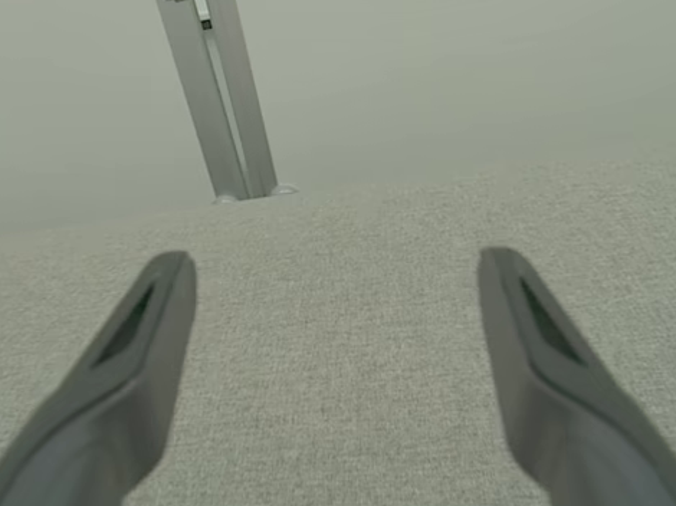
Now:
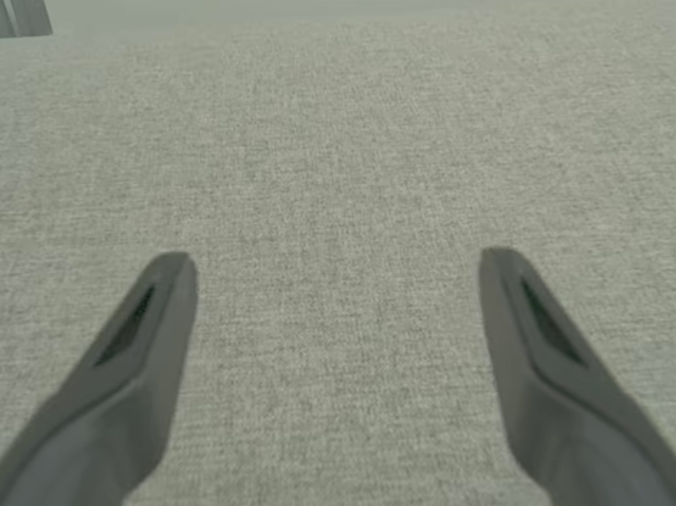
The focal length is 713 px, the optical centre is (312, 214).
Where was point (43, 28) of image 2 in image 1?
[264, 194]
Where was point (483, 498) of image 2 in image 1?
out of view
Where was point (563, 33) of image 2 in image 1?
out of view
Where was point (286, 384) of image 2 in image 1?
hidden
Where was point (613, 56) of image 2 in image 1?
out of view
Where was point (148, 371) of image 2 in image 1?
on the gripper
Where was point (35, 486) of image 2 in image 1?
on the gripper
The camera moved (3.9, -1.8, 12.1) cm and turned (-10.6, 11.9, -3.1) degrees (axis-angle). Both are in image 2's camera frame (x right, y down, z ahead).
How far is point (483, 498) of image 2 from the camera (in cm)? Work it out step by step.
In image 1: out of view, so can't triangulate
Depth ≈ 14.9 cm
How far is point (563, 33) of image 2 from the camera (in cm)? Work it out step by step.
In image 1: out of view, so can't triangulate
Depth ≈ 33.6 cm
